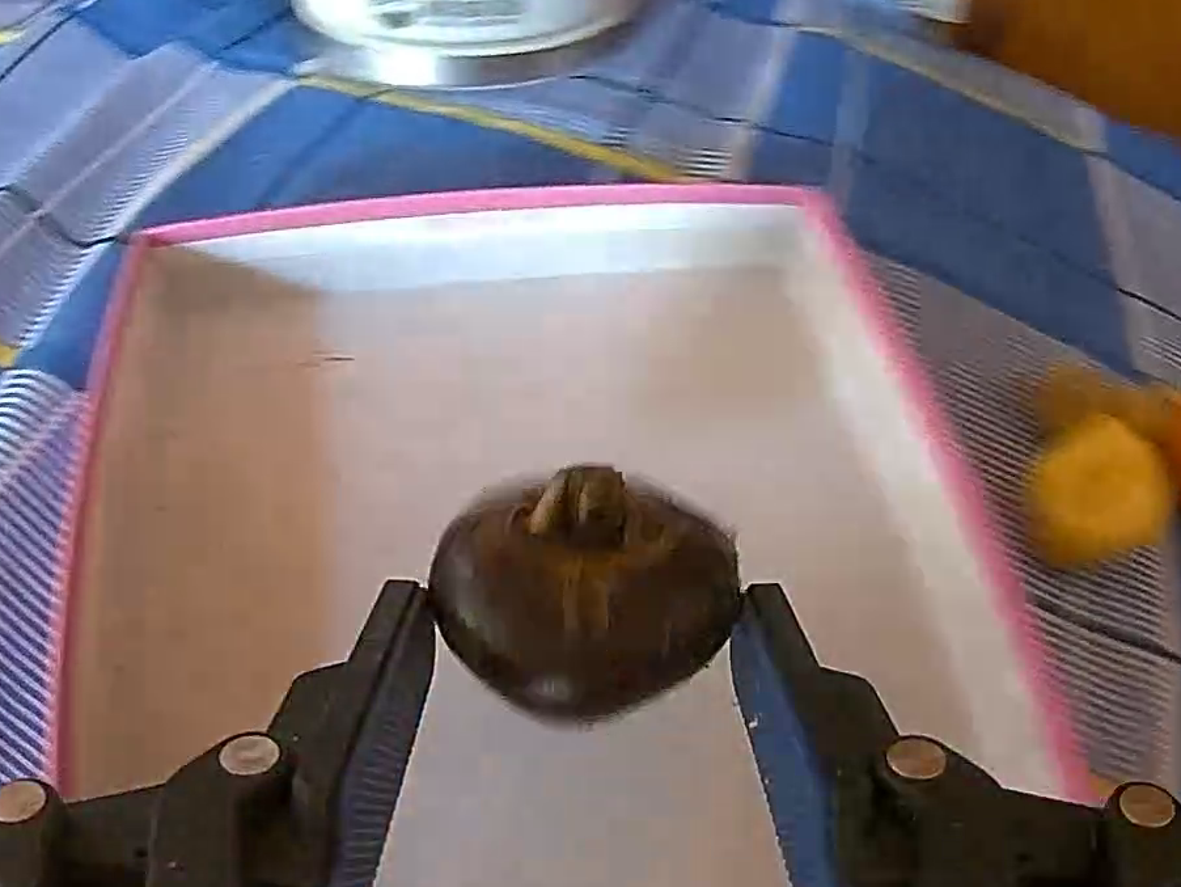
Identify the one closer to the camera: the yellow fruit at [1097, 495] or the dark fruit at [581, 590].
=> dark fruit
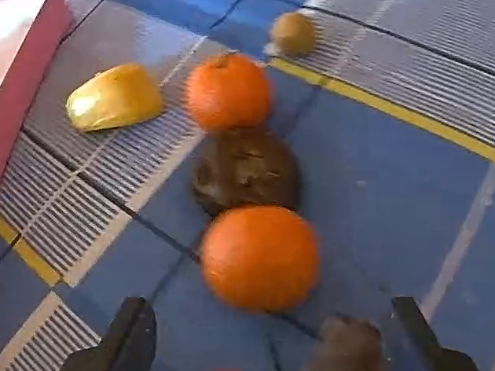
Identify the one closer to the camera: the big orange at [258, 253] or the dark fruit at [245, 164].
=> big orange
